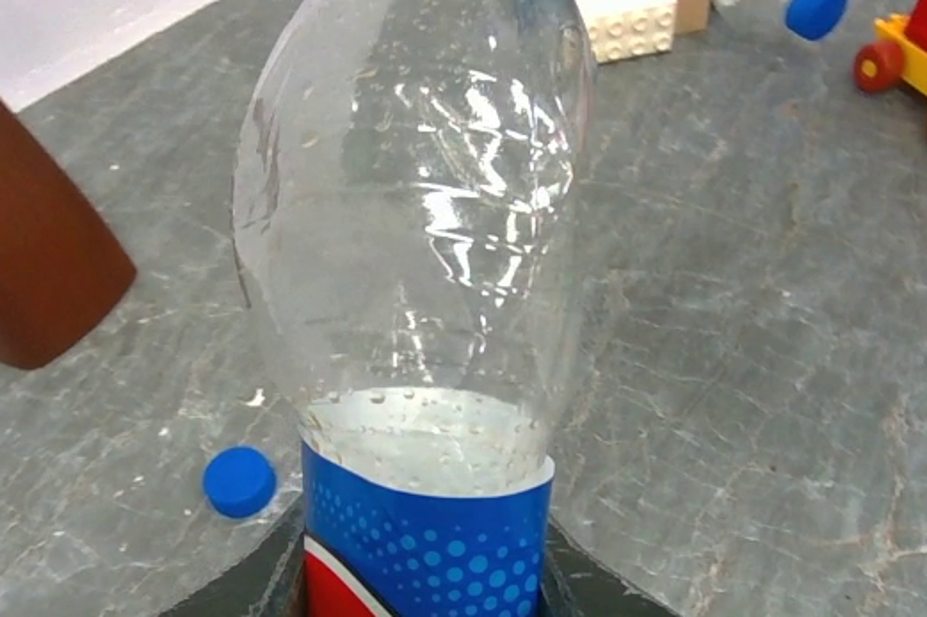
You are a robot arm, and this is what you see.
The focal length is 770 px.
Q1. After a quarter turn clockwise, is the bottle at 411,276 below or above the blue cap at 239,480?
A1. below

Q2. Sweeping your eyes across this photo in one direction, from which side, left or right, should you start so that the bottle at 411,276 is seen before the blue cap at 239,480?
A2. right

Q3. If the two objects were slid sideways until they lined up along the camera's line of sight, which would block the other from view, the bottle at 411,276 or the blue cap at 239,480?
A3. the bottle

